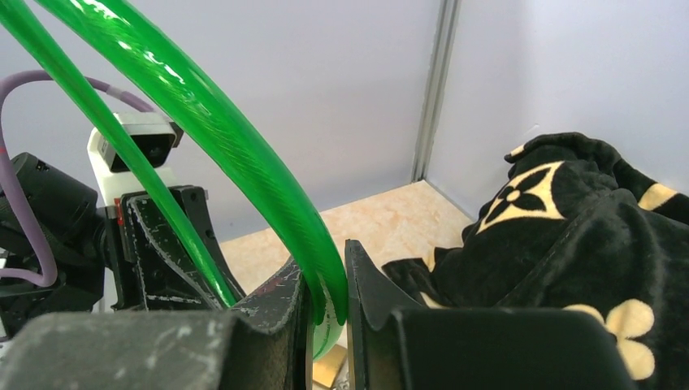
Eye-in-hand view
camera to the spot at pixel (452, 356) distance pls 3 cm
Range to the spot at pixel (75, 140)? 55 cm
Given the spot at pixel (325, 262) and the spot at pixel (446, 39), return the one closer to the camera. the spot at pixel (325, 262)
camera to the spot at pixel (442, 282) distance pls 61 cm
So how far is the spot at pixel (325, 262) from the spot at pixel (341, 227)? 69 cm
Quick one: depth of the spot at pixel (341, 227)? 79 cm
